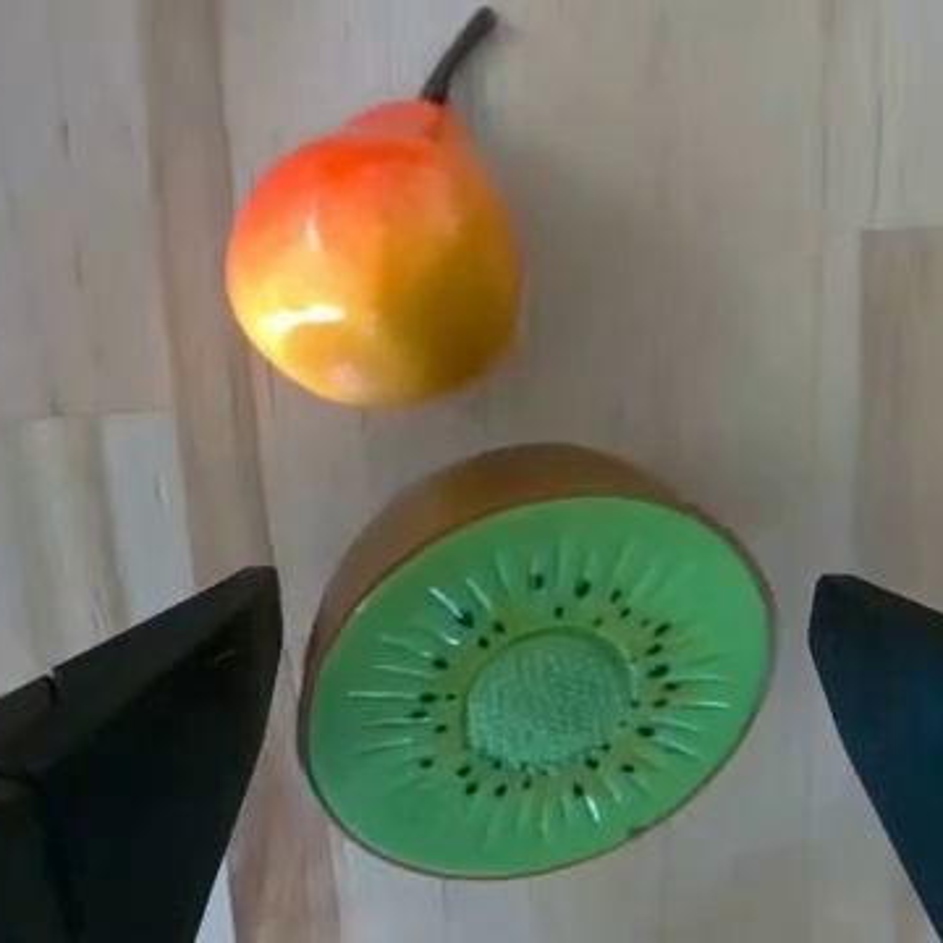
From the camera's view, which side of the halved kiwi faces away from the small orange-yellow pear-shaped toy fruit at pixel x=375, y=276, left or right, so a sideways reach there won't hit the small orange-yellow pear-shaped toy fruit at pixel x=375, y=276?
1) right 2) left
1) right
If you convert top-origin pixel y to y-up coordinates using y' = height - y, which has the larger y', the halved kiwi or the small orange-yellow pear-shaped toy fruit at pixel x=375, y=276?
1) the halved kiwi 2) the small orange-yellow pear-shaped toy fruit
2) the small orange-yellow pear-shaped toy fruit
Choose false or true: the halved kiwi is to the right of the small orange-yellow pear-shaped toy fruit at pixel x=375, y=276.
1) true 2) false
1) true
